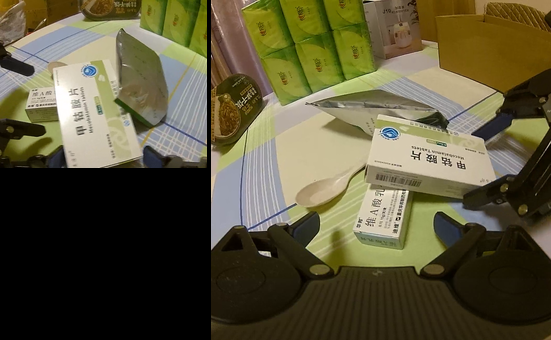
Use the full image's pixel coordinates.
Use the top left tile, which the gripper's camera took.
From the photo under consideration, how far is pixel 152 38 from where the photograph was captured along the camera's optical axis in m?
0.39

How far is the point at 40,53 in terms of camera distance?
328mm

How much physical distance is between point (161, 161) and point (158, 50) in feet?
0.97

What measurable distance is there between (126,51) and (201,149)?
0.527 feet

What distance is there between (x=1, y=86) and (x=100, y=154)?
22.9 cm

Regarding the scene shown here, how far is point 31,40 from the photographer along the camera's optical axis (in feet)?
1.29

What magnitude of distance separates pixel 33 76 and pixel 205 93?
30.8cm

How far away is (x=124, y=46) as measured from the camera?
0.705 feet

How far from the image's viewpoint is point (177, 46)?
0.37m

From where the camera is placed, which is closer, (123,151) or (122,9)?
(123,151)

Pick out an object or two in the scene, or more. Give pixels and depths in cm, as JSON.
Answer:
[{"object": "big box", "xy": [99, 116], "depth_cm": 15.0}]

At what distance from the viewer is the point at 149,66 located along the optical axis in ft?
0.65

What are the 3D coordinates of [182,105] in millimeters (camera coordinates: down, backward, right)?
(29, -214, 119)

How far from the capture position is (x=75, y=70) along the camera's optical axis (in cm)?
17.5

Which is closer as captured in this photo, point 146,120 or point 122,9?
point 146,120

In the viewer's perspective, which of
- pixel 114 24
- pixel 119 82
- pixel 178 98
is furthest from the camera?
pixel 114 24

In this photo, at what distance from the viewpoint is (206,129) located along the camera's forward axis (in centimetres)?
18.0

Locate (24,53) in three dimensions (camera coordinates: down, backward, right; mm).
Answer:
(-78, -336, -186)
